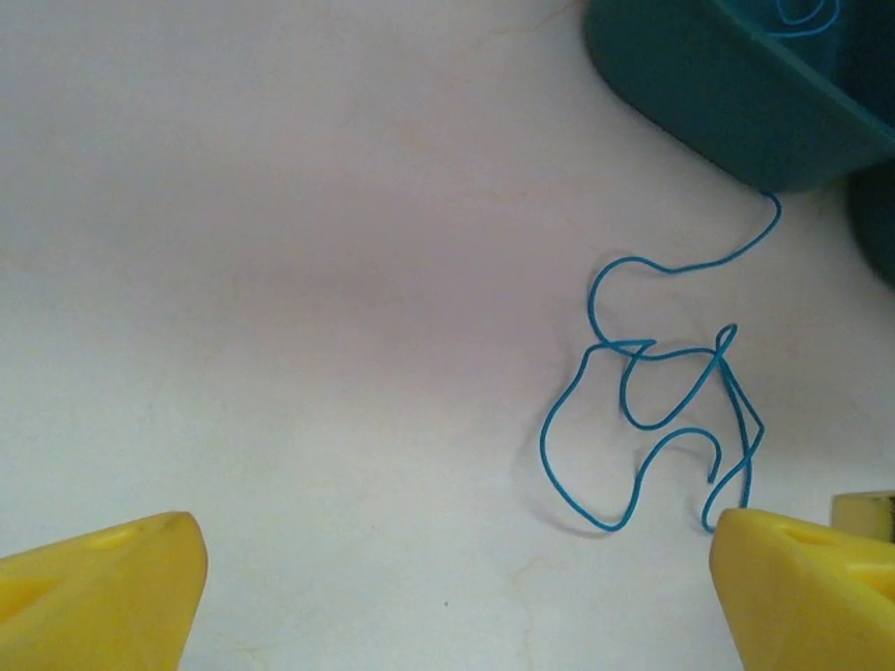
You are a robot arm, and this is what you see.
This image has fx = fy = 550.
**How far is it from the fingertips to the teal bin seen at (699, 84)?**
~198 mm

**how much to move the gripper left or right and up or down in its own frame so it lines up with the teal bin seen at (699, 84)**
right by 93 mm, then up by 68 mm

